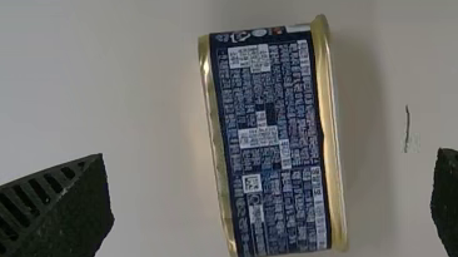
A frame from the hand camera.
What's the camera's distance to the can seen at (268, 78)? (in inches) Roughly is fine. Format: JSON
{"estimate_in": 7}

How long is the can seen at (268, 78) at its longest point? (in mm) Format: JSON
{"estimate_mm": 90}

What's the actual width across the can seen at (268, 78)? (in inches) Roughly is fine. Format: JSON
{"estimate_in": 2}

